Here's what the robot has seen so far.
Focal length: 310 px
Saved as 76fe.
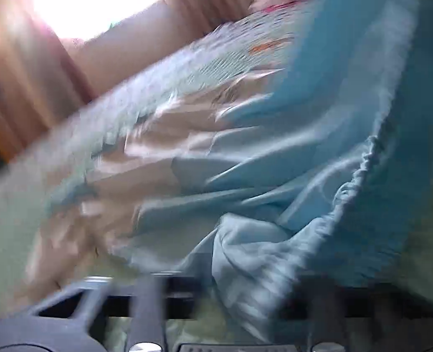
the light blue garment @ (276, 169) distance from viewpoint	217 mm
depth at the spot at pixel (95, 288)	86 mm
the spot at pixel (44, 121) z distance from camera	2021 mm
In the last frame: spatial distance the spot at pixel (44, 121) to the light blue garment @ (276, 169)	2261 mm
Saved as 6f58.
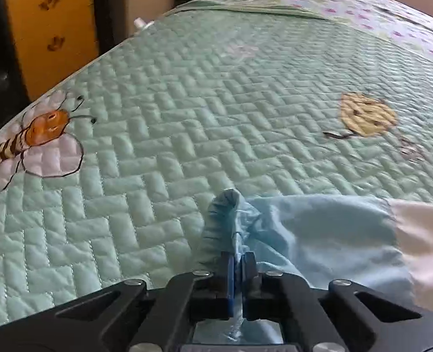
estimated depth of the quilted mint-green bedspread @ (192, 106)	302 mm
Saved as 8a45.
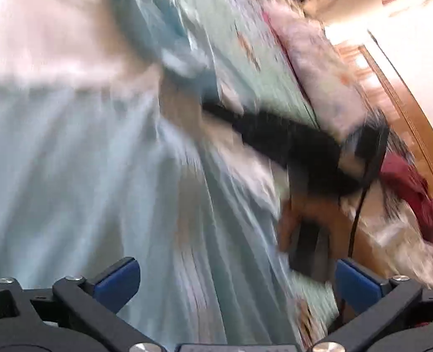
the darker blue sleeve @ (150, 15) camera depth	317 mm
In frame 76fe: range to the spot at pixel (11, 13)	1740 mm
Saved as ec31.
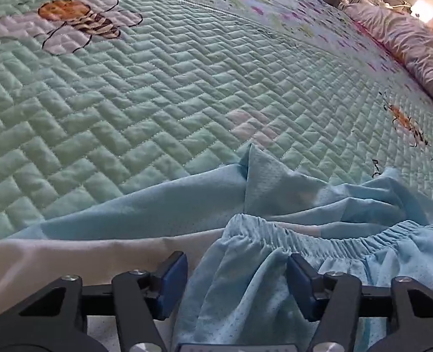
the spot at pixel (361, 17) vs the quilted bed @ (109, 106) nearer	The quilted bed @ (109, 106)
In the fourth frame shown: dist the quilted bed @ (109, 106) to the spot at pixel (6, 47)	123 mm
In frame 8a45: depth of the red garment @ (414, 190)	927 mm
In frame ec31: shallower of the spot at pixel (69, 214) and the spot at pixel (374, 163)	The spot at pixel (69, 214)
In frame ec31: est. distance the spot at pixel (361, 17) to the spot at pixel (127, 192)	1429 mm
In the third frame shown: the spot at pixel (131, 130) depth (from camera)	238 mm
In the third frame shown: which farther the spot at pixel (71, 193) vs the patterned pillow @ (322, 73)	The patterned pillow @ (322, 73)
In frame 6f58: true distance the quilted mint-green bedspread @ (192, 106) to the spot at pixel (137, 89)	67 mm
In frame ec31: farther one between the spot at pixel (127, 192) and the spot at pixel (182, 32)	The spot at pixel (182, 32)
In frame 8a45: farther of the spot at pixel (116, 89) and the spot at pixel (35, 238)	The spot at pixel (116, 89)
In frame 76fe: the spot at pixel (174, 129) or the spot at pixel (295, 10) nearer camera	The spot at pixel (174, 129)
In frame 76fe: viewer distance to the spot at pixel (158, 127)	435 mm
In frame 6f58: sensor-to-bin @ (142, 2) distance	1474 mm
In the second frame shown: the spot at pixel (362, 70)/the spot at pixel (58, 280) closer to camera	The spot at pixel (58, 280)
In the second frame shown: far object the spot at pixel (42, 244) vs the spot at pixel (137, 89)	The spot at pixel (137, 89)
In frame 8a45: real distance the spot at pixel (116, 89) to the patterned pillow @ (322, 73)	1160 mm
